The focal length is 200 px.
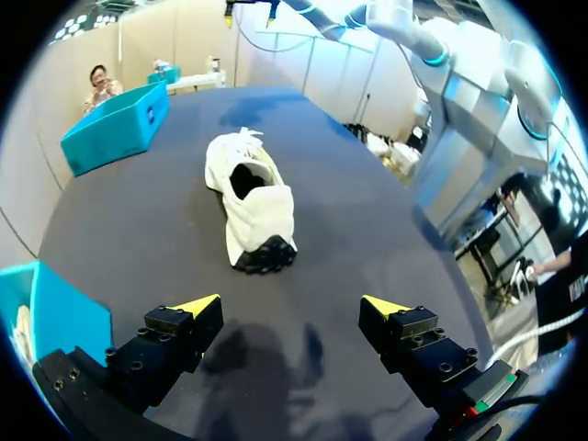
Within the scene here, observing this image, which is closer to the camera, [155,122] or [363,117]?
[155,122]

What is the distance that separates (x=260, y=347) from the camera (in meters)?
0.19

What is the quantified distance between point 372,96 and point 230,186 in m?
2.68

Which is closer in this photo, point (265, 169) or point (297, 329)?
point (297, 329)

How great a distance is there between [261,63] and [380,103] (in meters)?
1.63

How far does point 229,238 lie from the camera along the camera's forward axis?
10.22 inches

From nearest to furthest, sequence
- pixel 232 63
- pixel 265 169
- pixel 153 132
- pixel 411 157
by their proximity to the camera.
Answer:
pixel 265 169 → pixel 153 132 → pixel 232 63 → pixel 411 157

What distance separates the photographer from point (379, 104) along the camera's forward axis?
2.08 metres

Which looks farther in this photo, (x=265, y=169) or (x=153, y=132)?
(x=153, y=132)

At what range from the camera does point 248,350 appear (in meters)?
0.18

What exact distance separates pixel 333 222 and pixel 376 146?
2.29m

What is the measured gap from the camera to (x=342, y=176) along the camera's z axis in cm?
41.6

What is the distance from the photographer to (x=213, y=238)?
0.27 m

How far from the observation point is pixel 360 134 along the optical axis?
2.17m

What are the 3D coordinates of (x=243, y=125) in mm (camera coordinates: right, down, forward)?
(-143, -297, 513)

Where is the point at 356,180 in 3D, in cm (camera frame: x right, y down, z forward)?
(14.8, -10.2, 41.9)

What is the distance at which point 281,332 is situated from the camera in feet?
0.67

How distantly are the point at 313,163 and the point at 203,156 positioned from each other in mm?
254

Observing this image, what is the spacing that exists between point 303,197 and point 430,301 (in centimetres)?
29.8

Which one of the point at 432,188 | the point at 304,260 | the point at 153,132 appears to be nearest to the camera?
the point at 304,260

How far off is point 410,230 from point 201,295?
39.0 centimetres

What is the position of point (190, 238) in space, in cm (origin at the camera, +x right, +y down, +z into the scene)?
(-15.0, 2.0, 26.0)

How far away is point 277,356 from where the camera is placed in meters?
0.18
